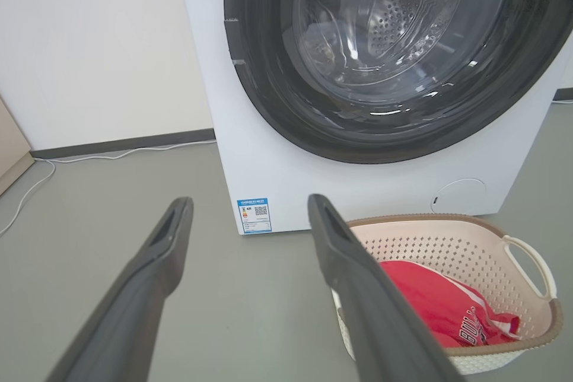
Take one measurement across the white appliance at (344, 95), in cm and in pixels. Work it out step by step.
Real size ≈ 60.9 cm
Endpoints: (207, 95), (553, 95)
Apparent size = 553 - 207 = 346 px
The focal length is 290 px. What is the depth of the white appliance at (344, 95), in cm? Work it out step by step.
Distance = focal length * real size / apparent size = 290 * 60.9 / 346 = 51.0 cm
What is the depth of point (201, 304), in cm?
63.2
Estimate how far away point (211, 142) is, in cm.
124.0
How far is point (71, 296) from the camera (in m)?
0.702
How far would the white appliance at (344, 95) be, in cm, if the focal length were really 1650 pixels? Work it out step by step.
Distance = focal length * real size / apparent size = 1650 * 60.9 / 346 = 290.4 cm
